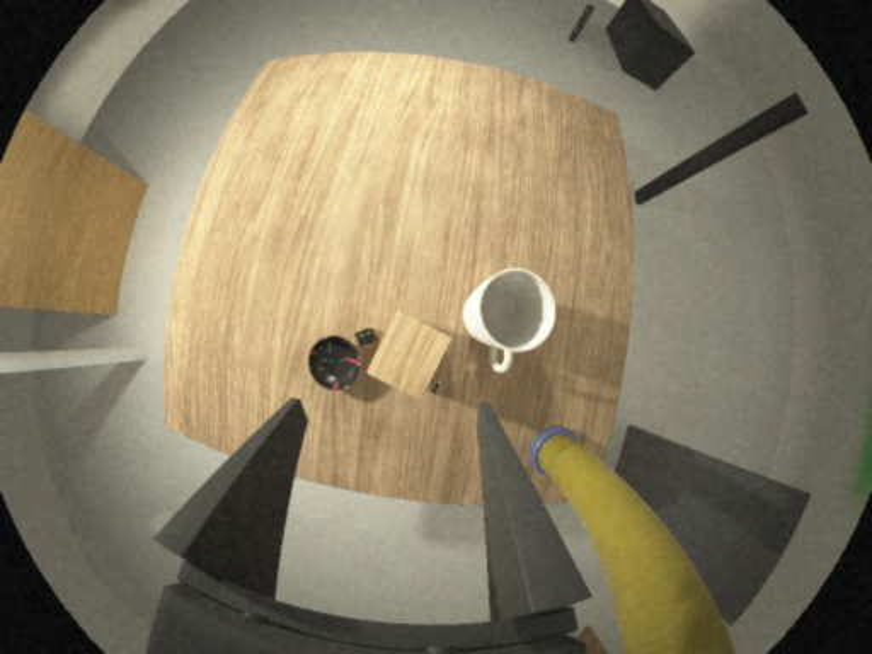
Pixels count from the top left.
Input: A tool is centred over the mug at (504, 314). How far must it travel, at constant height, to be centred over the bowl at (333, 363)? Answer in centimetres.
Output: 24.7 cm.
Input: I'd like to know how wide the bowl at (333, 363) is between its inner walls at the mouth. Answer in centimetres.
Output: 7.7 cm.
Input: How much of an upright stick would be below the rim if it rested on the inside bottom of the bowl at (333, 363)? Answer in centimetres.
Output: 2.1 cm.
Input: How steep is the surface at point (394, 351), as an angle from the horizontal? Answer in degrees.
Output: 0°.
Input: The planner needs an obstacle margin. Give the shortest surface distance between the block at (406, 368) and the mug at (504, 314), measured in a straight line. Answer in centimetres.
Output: 3.2 cm.
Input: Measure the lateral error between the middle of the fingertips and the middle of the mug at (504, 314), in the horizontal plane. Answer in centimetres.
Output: 13.9 cm.
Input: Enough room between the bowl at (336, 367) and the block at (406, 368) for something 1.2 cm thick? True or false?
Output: True.
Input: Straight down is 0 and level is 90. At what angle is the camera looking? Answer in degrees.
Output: 5°.
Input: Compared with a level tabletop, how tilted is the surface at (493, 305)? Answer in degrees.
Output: 0°.
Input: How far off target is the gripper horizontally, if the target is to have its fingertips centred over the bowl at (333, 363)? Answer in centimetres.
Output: 11.0 cm.
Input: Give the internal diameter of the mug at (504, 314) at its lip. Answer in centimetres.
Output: 9.1 cm.
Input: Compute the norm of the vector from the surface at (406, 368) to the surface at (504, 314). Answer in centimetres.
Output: 18.5 cm.
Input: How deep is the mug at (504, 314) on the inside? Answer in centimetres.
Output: 11.8 cm.
